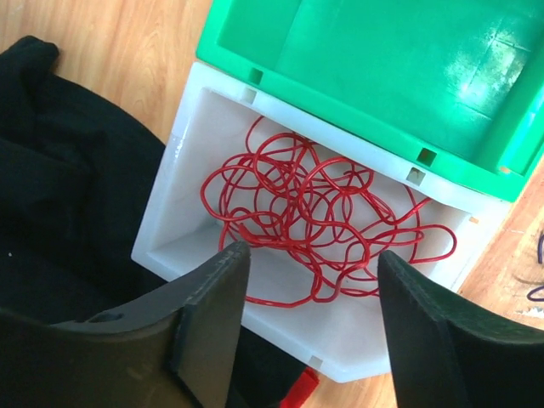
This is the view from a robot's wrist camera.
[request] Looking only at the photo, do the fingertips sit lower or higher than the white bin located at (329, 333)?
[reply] Higher
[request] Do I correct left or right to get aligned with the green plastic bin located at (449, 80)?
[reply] Right
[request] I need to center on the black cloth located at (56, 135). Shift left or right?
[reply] Left
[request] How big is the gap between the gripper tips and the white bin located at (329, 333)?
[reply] 0.08 m
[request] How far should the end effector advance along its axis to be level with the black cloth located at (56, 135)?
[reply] 0.14 m
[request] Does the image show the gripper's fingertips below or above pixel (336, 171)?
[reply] Below
